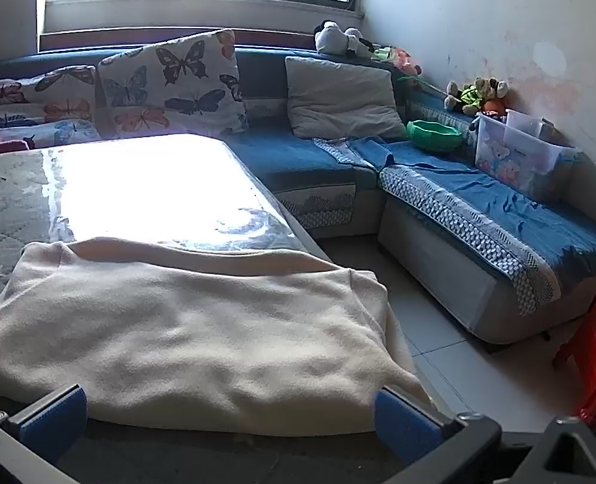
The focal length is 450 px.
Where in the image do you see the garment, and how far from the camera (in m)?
[182, 334], 0.245 m

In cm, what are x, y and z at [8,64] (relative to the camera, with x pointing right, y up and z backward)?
(-122.0, 81.7, -152.9)

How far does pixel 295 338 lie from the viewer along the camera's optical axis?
0.259m

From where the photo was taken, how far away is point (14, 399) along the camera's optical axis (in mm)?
189

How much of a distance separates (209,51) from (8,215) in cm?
166.0

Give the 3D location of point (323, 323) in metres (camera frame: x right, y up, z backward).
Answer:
(0.016, -0.050, -0.272)

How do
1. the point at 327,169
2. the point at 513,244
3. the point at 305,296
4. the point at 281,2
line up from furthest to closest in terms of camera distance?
1. the point at 281,2
2. the point at 327,169
3. the point at 513,244
4. the point at 305,296

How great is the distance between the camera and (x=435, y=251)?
4.982 ft

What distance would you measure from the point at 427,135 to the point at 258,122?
2.626 feet

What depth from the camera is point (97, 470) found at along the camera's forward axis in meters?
0.177

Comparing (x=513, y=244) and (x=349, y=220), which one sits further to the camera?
(x=349, y=220)

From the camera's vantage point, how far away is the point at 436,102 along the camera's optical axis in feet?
7.280

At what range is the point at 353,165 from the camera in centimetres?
171.5

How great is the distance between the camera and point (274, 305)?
0.941ft

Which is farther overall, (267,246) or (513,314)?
(513,314)

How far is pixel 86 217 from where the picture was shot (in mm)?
403

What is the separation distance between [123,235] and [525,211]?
1519 mm

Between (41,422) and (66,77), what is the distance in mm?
1902
